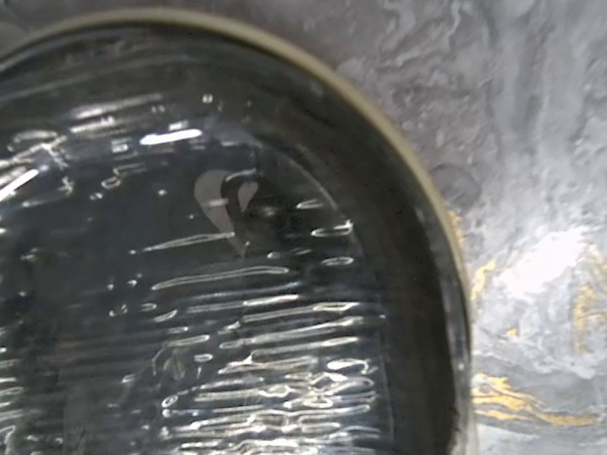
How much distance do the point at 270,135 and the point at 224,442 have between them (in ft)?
0.251

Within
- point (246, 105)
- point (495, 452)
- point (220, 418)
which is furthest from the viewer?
point (495, 452)

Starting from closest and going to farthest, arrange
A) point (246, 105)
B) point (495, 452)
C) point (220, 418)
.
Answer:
point (246, 105), point (220, 418), point (495, 452)

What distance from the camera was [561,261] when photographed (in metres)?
0.152

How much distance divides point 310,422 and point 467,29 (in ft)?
0.334

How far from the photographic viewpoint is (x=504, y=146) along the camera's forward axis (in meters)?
0.146

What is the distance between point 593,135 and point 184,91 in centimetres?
10.5

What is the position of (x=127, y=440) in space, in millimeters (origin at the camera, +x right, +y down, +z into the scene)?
(-48, 54, 140)

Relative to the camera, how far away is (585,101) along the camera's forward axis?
0.467 feet

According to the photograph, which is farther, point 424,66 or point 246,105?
point 424,66

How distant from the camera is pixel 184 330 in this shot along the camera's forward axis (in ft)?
0.433

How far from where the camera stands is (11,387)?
0.138 meters

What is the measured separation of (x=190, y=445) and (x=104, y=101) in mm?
84

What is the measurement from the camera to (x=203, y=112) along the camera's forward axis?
4.48 inches

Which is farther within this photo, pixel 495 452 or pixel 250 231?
pixel 495 452

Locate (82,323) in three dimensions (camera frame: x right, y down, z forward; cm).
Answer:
(-5.7, 2.3, 13.3)

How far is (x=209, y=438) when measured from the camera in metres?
0.137

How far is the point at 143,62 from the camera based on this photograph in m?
0.112

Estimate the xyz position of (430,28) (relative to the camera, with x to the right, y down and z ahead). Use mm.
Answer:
(32, -47, 142)

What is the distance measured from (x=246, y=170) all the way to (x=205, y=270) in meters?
0.026

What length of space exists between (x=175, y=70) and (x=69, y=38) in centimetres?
2.5

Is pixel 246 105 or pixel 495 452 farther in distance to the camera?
pixel 495 452

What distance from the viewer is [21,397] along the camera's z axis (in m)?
0.138
